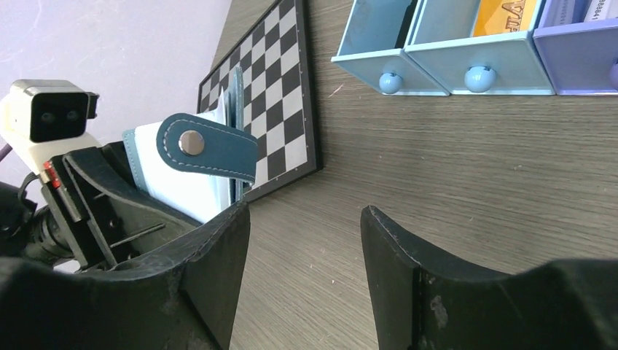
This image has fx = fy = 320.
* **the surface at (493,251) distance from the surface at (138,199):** 26cm.
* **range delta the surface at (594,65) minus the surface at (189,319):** 9cm.
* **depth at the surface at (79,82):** 61cm.
